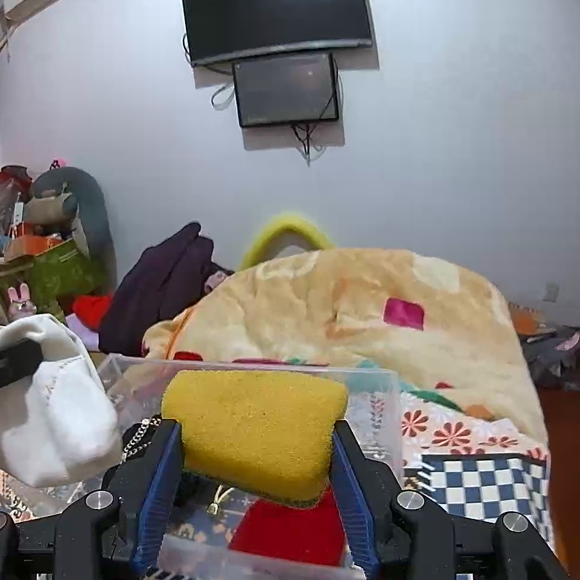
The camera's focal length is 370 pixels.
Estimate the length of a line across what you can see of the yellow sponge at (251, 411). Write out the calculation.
Actual size ≈ 4.1 cm
Edges: (234, 486), (261, 371)
Size in the image = √((261 − 234)² + (486 − 371)²) = 118 px
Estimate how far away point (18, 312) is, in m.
0.982
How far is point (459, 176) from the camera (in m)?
1.213
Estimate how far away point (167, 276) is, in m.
0.927
